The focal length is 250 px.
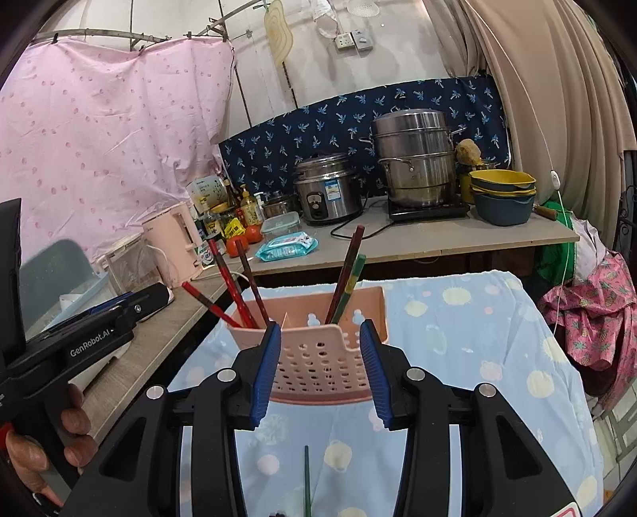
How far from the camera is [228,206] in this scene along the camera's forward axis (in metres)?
1.15

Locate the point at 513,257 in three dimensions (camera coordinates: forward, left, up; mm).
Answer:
(609, -616, 33)

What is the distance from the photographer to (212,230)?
99.1 cm

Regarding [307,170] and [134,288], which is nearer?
[134,288]

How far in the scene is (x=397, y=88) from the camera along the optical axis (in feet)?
2.74

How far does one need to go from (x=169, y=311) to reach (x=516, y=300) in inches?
32.04

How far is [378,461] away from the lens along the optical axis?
211 mm

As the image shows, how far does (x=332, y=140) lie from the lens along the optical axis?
3.397 ft

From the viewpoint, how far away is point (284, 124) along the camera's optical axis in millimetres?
1041

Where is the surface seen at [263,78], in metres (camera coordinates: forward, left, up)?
(1.021, 0.309, 1.026)

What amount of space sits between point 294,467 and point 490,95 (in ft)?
4.42

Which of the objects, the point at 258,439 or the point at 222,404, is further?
the point at 258,439

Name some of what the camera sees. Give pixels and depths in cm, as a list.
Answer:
- green chopstick (307,477): 20.8 cm
- pink perforated utensil holder (319,360): 26.6 cm
- blue dotted cloth (470,342): 32.8 cm

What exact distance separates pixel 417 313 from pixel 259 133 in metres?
1.12

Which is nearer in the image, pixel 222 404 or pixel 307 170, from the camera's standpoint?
pixel 222 404

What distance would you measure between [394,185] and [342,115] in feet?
1.57

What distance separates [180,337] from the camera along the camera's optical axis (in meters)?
0.47

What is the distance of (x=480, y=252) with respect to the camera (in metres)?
0.65
